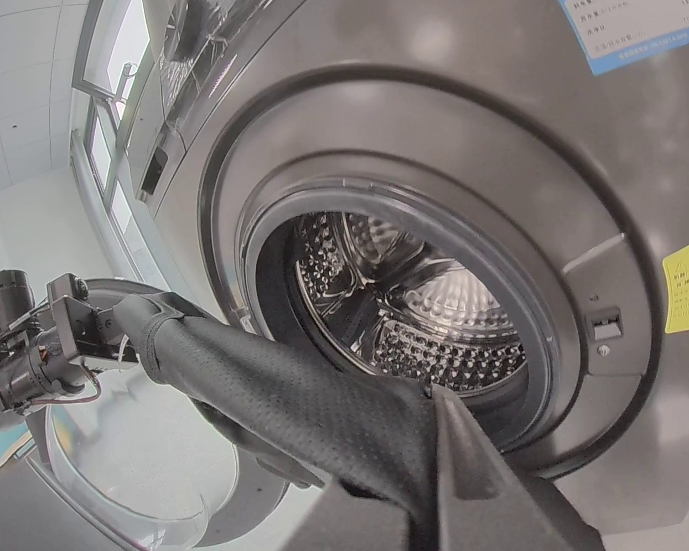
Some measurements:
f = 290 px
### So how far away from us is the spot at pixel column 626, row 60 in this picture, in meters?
Somewhere near 0.061 meters.

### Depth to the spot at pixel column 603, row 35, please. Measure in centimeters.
It's 6.2 centimeters away.

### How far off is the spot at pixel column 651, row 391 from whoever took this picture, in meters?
Close to 0.122 meters.

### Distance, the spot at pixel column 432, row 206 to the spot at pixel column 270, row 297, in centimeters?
Roughly 24.7 centimeters in a straight line.

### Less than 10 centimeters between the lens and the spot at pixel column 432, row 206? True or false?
false

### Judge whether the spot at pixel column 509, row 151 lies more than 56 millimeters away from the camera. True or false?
true

